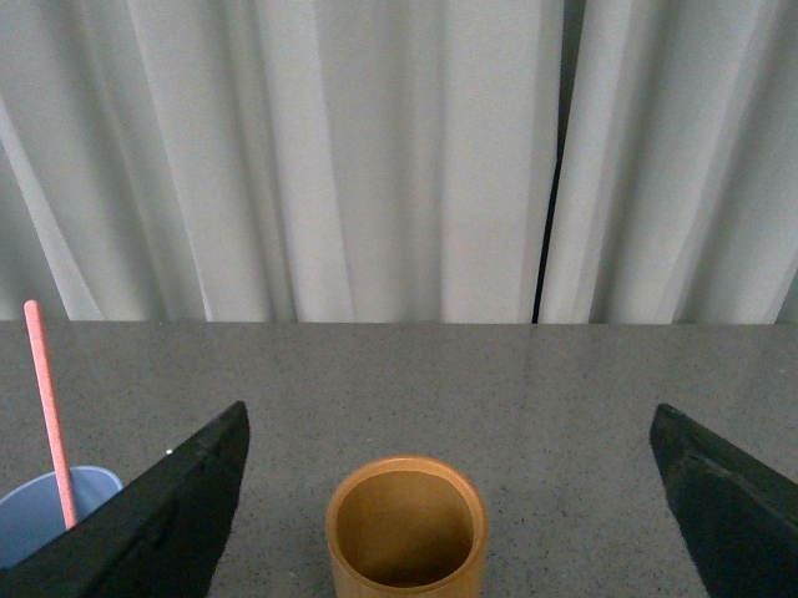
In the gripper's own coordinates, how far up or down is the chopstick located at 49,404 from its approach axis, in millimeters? 131 millimeters down
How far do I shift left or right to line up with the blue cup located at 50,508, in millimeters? 227 millimeters to the left
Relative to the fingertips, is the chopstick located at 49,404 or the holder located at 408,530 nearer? The holder
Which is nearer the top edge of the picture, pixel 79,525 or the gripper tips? The gripper tips
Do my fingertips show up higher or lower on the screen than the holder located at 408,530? Higher
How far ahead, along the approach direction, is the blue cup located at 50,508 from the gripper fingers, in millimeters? Roughly 126 millimeters
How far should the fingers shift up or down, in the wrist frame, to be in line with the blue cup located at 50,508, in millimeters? 195 millimeters down
